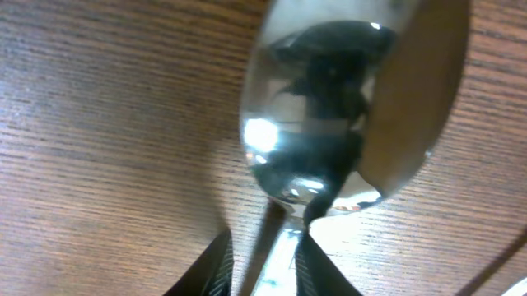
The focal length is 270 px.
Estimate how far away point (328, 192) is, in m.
0.07
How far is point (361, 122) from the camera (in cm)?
6.5
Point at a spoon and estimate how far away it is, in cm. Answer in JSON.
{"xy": [350, 90], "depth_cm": 6.2}
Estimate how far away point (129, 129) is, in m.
0.07
